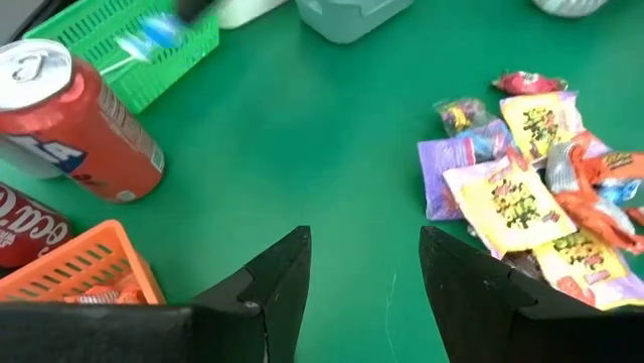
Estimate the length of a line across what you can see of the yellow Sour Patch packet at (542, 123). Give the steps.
Physical size ≈ 5.7 cm
Edges: (537, 95), (548, 151)
Size in pixels = √((548 - 537)² + (151 - 95)²) = 57 px
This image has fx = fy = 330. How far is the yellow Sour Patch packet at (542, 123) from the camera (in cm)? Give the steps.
Depth = focal length × physical size / size in pixels = 330 × 5.7 / 57 = 33.0 cm
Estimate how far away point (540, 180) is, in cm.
26.6
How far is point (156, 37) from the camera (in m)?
0.214
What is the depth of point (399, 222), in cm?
27.6
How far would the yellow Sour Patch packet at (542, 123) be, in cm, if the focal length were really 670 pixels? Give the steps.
Depth = focal length × physical size / size in pixels = 670 × 5.7 / 57 = 67.0 cm
